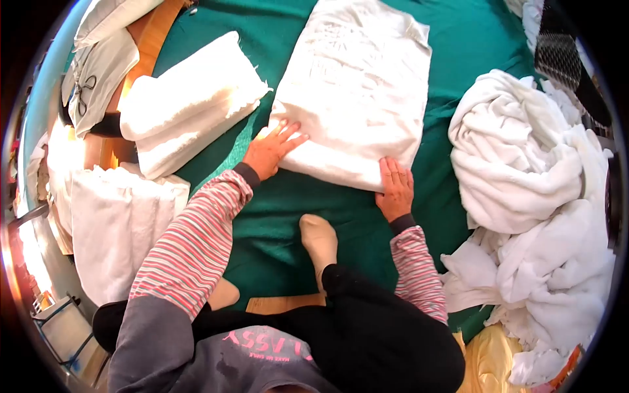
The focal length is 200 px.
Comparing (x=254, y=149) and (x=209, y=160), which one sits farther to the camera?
(x=209, y=160)

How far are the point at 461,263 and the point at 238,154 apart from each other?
28.62 inches

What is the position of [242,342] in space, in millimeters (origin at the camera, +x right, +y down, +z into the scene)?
(-96, 183, 202)

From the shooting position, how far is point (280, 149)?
1.270ft

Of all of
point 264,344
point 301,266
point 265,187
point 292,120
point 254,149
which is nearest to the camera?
point 264,344

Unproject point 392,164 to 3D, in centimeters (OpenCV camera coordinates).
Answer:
(17.5, -8.5, 43.0)

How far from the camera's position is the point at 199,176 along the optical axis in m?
0.444

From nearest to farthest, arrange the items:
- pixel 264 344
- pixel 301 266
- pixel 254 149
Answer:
pixel 264 344
pixel 254 149
pixel 301 266

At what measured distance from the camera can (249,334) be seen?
21.9 centimetres

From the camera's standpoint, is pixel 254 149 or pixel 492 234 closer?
pixel 254 149

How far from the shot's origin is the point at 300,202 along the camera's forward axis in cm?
47.7

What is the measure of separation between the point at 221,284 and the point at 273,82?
511 millimetres

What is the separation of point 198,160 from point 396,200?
1.566ft

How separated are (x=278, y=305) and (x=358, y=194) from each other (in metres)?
0.380

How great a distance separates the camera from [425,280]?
1.128 feet

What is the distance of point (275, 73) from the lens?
386mm

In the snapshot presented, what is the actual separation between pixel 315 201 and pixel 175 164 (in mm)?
359

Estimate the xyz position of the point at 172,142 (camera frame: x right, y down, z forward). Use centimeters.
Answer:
(-30.0, -12.5, 33.0)

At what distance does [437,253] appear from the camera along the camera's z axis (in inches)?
21.51

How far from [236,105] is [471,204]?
564 millimetres

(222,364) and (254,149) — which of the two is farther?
(254,149)

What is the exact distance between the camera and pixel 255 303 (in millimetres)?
526

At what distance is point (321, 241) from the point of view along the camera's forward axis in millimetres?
461
